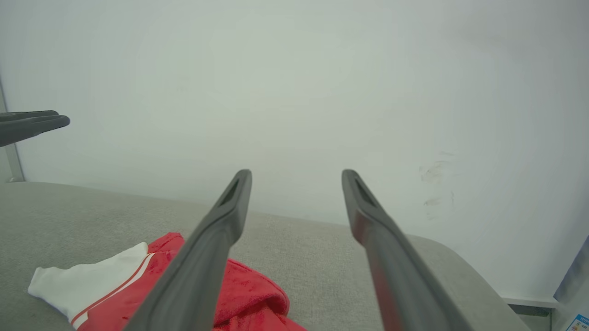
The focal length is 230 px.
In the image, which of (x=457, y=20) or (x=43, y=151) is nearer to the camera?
(x=457, y=20)

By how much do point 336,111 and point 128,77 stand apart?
1.976 ft

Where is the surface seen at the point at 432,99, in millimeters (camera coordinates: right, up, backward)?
(366, 168, -578)

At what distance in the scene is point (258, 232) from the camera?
16.61 inches

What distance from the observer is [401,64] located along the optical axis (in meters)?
0.563

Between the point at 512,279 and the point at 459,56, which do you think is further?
the point at 512,279

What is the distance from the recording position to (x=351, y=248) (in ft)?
1.356

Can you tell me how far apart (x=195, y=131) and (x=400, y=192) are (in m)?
0.626

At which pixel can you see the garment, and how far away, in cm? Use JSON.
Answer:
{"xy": [137, 285], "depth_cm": 24.1}

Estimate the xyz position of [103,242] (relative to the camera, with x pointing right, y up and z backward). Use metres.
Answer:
(-0.300, -0.125, -0.342)

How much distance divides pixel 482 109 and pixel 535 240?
1.547 feet

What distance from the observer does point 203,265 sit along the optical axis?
67 mm

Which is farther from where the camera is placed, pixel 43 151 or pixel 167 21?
pixel 43 151

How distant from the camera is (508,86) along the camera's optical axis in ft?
1.814

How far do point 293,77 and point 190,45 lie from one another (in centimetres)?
28.9

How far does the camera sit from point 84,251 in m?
0.317

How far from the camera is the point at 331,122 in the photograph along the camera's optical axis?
61.4 cm

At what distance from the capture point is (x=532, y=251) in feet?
2.185
